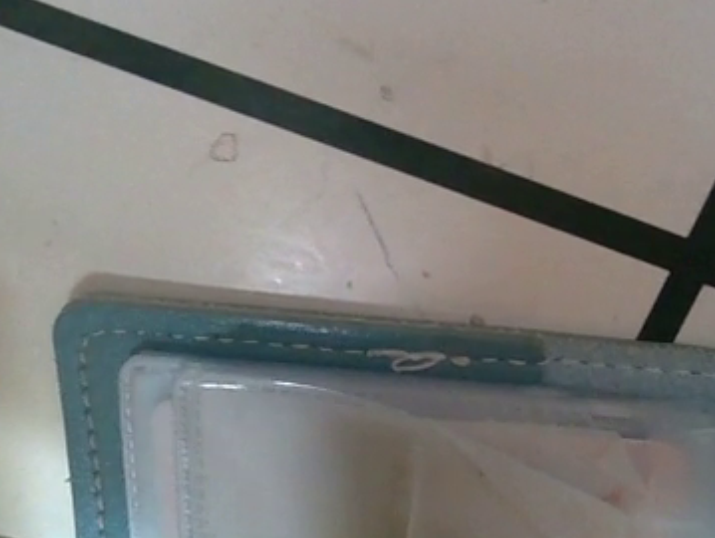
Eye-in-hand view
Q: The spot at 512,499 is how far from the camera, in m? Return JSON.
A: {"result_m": 0.088}
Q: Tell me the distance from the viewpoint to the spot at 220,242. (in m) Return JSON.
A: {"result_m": 0.091}
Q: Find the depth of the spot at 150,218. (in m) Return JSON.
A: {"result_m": 0.092}
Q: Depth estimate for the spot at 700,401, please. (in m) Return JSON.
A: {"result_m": 0.082}
